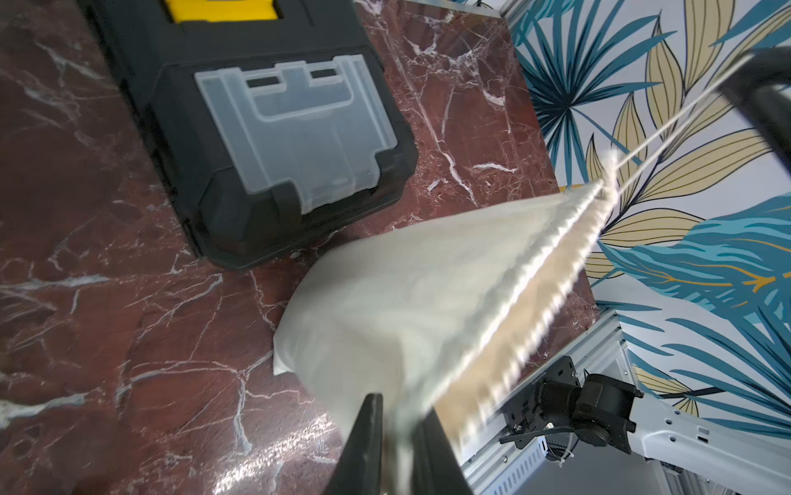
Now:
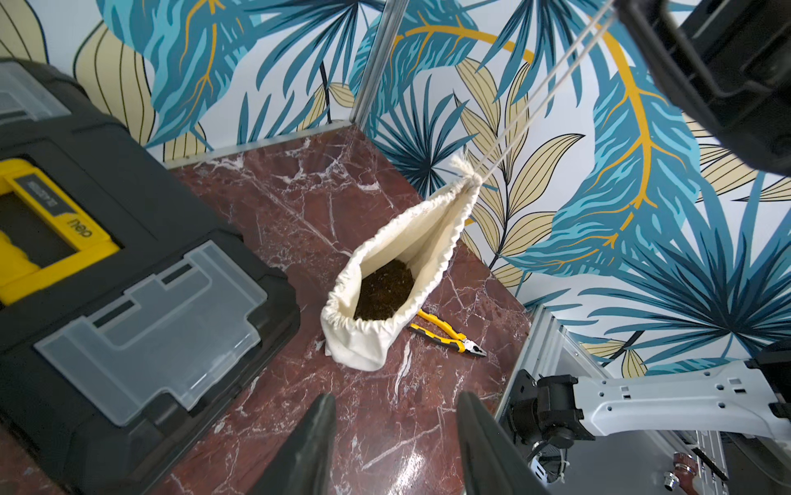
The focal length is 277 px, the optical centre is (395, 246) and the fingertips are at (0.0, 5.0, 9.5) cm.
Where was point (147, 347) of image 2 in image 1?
[285, 132]
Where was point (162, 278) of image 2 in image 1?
[310, 70]
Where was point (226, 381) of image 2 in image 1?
[334, 208]
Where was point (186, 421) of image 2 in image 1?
[296, 222]
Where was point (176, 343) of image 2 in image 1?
[309, 143]
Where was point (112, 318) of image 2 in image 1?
[262, 85]
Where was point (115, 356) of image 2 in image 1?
[258, 124]
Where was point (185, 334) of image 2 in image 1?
[318, 138]
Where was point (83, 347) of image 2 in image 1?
[234, 100]
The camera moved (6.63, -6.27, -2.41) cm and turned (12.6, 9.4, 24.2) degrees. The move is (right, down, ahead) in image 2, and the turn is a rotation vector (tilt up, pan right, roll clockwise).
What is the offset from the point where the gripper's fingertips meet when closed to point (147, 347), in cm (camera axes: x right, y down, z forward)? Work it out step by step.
In image 1: (285, 132)
Lens distortion: small, but non-square pixels can throw off triangulation
Depth by eye ≈ 21.6 cm
Right of the camera ≈ -19.4 cm
Down from the camera ≈ 7.4 cm
Offset = (right, down, depth) − fingertips = (-19.4, 7.4, 21.6) − (0.0, 5.0, 9.5) = (-19.4, 2.4, 12.1) cm
Would closing now pinch that exact spot? no
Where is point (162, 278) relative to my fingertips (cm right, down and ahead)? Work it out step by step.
In image 1: (310, 70)
Lens distortion: small, but non-square pixels can throw off triangulation
Depth by eye ≈ 24.5 cm
Right of the camera ≈ -20.6 cm
Down from the camera ≈ 2.6 cm
Offset = (right, down, depth) − fingertips = (-20.6, 2.6, 24.5) − (0.0, 5.0, 9.5) = (-20.6, -2.4, 15.0) cm
Would closing now pinch that exact spot? no
